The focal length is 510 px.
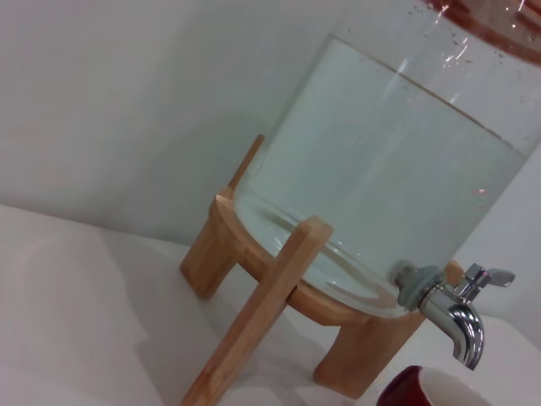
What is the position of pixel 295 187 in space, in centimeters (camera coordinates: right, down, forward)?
(1.8, -1.1, 31.2)

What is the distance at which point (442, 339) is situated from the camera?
651 millimetres

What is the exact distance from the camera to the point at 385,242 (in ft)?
0.996

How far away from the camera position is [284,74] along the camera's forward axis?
44.7cm

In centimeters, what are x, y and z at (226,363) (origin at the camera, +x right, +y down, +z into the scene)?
(-2.1, 8.5, 27.9)

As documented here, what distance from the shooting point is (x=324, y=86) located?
29.6 centimetres

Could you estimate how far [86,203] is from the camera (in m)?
0.435

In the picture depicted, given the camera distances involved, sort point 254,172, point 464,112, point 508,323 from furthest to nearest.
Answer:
point 508,323 → point 254,172 → point 464,112

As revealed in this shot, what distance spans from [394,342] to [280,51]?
252 mm

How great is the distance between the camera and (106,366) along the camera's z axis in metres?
0.306

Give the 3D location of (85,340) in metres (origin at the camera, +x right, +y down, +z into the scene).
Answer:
(-0.109, 0.082, 0.315)

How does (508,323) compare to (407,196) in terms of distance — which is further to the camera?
(508,323)

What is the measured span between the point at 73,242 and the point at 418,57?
0.281 metres

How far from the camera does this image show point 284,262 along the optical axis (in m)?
0.260

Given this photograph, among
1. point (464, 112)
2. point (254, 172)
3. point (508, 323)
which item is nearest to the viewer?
point (464, 112)

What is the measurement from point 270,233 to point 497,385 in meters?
0.449

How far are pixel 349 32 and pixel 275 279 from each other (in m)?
0.144

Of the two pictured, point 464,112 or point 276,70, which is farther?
point 276,70

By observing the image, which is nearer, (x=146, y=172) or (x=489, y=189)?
(x=489, y=189)

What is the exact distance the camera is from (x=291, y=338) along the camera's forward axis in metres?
0.452

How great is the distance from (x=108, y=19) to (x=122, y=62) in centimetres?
3.2

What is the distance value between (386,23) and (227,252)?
0.509 feet

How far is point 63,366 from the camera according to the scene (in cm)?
28.9
